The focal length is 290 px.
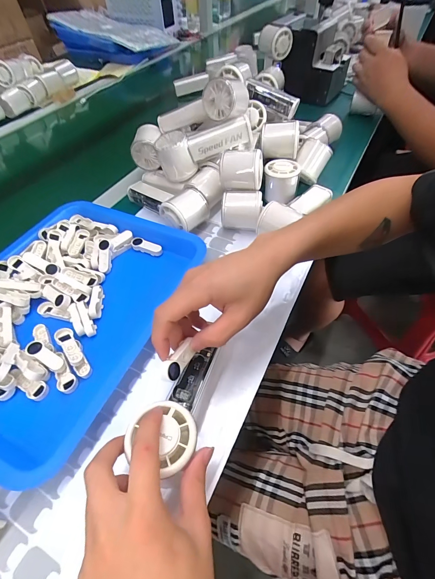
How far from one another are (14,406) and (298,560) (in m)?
0.396

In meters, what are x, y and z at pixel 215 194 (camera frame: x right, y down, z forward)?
(-0.003, -0.156, 0.472)

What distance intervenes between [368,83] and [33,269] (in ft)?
2.504

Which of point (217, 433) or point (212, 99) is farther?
point (212, 99)

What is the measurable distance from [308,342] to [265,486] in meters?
0.767

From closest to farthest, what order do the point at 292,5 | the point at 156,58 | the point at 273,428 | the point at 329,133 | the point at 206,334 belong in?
the point at 206,334, the point at 273,428, the point at 329,133, the point at 156,58, the point at 292,5

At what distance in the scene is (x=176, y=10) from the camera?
1.132 meters

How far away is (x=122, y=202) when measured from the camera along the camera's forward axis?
0.529m

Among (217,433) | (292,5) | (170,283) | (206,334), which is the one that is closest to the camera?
(206,334)

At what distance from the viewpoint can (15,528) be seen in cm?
24.6

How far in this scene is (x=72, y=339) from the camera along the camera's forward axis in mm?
332

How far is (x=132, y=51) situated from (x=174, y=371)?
1.087 metres

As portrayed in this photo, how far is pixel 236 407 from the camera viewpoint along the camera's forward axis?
31.0cm

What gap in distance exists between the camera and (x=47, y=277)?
0.393 m

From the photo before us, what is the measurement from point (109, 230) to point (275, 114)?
37.5cm

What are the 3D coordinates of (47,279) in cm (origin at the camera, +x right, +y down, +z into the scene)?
(-23.2, -1.4, 39.4)

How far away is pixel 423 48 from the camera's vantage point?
68.0 centimetres

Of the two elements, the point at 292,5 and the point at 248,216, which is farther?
the point at 292,5

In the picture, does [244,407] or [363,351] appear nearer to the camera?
[244,407]

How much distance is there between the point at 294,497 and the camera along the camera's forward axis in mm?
404

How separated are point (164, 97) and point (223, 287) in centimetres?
111.8

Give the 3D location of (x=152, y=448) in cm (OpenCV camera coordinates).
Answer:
(-4.5, 11.0, 19.9)

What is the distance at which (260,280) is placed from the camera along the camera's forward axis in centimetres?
25.6
